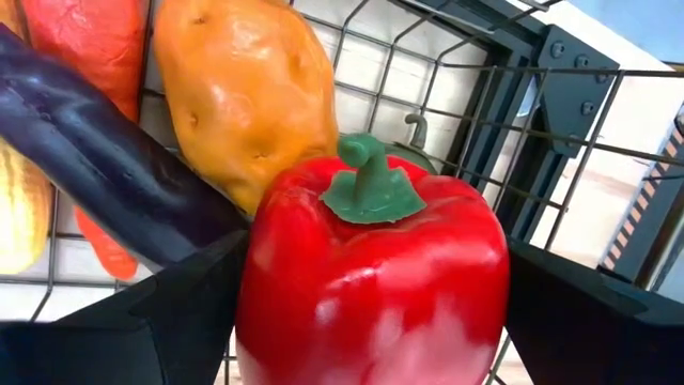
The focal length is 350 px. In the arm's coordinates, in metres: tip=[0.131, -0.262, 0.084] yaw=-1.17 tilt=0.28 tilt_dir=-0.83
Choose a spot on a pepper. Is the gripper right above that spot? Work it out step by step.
Pepper: at (374, 293)
Spot straight below the gripper: (374, 250)
Error right in the picture ≈ -0.014 m
Error up in the picture ≈ 0.008 m (measured in the arm's xy plane; from this camera angle, the point appears below the landing spot)
Picture right, in the arm's axes = (cos(yaw), sin(yaw)) = (cos(-1.17), sin(-1.17)) = (0.390, -0.921)
Picture up, in the arm's axes = (-sin(yaw), cos(yaw)) = (0.921, 0.390)
Move = error right × picture right + error up × picture up = -0.014 × (0.390, -0.921) + 0.008 × (0.921, 0.390) = (0.002, 0.016) m
Target = tip + move = (0.131, -0.262) + (0.002, 0.016) = (0.133, -0.246) m
Distance to move = √(0.002² + 0.016²) = 0.016 m
Lined up (within 0.02 m)? 0.016 < 0.02, so yes
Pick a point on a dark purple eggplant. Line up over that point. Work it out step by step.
Dark purple eggplant: at (139, 191)
Spot straight below the gripper: (374, 250)
Error right in the picture ≈ -0.075 m
Error up in the picture ≈ 0.013 m
Picture right, in the arm's axes = (cos(yaw), sin(yaw)) = (cos(-1.17), sin(-1.17)) = (0.390, -0.921)
Picture up, in the arm's axes = (-sin(yaw), cos(yaw)) = (0.921, 0.390)
Move = error right × picture right + error up × picture up = -0.075 × (0.390, -0.921) + 0.013 × (0.921, 0.390) = (-0.017, 0.074) m
Target = tip + move = (0.131, -0.262) + (-0.017, 0.074) = (0.114, -0.188) m
Distance to move = √((-0.017)² + 0.074²) = 0.076 m
Lined up to begin with (within 0.02 m)? 0.076 ≥ 0.02, so no
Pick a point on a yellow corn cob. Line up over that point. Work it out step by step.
Yellow corn cob: at (25, 185)
Spot straight below the gripper: (374, 250)
Error right in the picture ≈ -0.120 m
Error up in the picture ≈ 0.013 m
Picture right, in the arm's axes = (cos(yaw), sin(yaw)) = (cos(-1.17), sin(-1.17)) = (0.390, -0.921)
Picture up, in the arm's axes = (-sin(yaw), cos(yaw)) = (0.921, 0.390)
Move = error right × picture right + error up × picture up = -0.120 × (0.390, -0.921) + 0.013 × (0.921, 0.390) = (-0.035, 0.116) m
Target = tip + move = (0.131, -0.262) + (-0.035, 0.116) = (0.096, -0.146) m
Distance to move = √((-0.035)² + 0.116²) = 0.121 m
Lined up to begin with (within 0.02 m)? 0.121 ≥ 0.02, so no
